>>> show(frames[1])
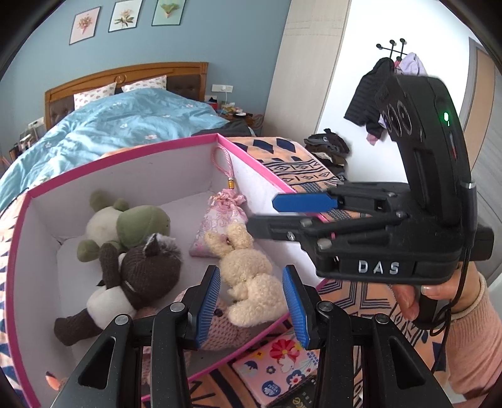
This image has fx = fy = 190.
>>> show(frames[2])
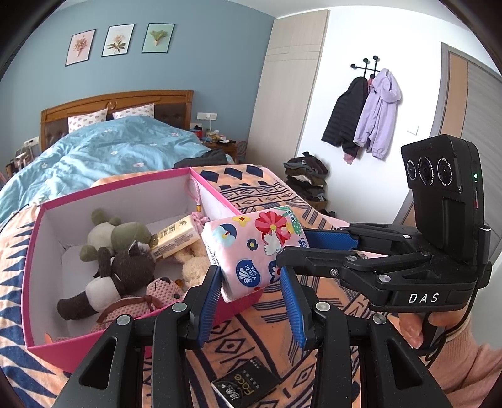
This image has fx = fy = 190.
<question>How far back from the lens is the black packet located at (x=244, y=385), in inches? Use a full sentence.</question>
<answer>The depth of the black packet located at (x=244, y=385) is 5.9 in.</answer>
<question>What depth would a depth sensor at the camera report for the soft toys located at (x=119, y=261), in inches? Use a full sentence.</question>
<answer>The picture puts the soft toys located at (x=119, y=261) at a depth of 7.5 in.</answer>
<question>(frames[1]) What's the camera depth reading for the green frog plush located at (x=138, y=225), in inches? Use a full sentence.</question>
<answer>Looking through the camera, the green frog plush located at (x=138, y=225) is about 6.9 in away.</answer>
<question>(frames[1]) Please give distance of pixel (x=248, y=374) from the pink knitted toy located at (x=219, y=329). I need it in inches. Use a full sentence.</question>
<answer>Pixel (x=248, y=374) and the pink knitted toy located at (x=219, y=329) sit about 2.0 in from each other.</answer>
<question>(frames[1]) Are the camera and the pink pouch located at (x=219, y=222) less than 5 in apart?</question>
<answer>no</answer>
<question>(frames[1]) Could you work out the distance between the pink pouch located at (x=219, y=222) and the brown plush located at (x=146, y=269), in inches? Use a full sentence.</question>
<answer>distance from the pink pouch located at (x=219, y=222) to the brown plush located at (x=146, y=269) is roughly 4.2 in</answer>
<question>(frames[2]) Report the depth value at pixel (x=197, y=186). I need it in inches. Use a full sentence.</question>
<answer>Judging by eye, pixel (x=197, y=186) is 12.7 in from the camera.</answer>
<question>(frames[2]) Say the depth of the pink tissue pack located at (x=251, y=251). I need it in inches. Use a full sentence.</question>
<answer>The camera sees the pink tissue pack located at (x=251, y=251) at a depth of 4.9 in.</answer>
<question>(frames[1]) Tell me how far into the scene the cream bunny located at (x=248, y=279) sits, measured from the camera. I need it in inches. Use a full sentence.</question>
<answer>Along the camera's viewing axis, the cream bunny located at (x=248, y=279) is 6.7 in out.</answer>
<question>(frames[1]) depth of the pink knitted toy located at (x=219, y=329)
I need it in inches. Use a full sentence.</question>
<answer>The distance between the lens and the pink knitted toy located at (x=219, y=329) is 5.3 in.</answer>
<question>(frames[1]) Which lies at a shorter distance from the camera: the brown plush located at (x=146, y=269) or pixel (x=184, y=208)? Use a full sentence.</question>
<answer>Between the brown plush located at (x=146, y=269) and pixel (x=184, y=208), the one closer to the camera is the brown plush located at (x=146, y=269).</answer>
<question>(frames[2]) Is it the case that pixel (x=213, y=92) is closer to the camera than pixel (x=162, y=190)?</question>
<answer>no</answer>
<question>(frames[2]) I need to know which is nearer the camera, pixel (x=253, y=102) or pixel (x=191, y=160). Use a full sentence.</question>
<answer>Between pixel (x=253, y=102) and pixel (x=191, y=160), the lens is nearest to pixel (x=191, y=160).</answer>
